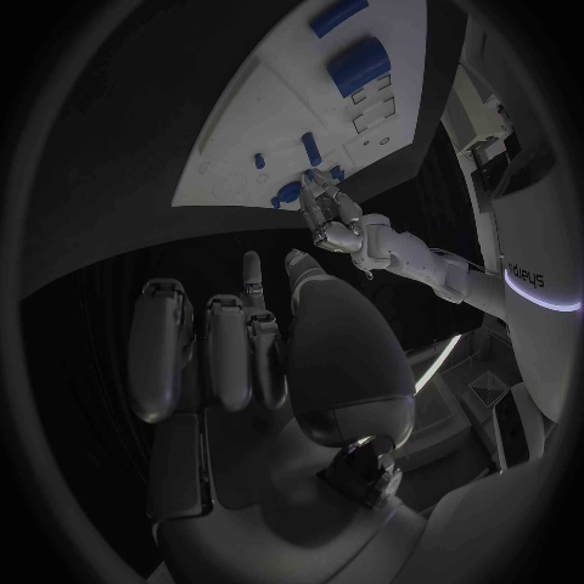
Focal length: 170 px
Of the spot at (327,113) and the spot at (337,133), which one is farther from the camera?
The spot at (337,133).
Identify the one closer to the camera: the spot at (424,196) or the spot at (364,152).
The spot at (364,152).
what depth is the spot at (419,194) at
A rough figure will do.
96 cm.
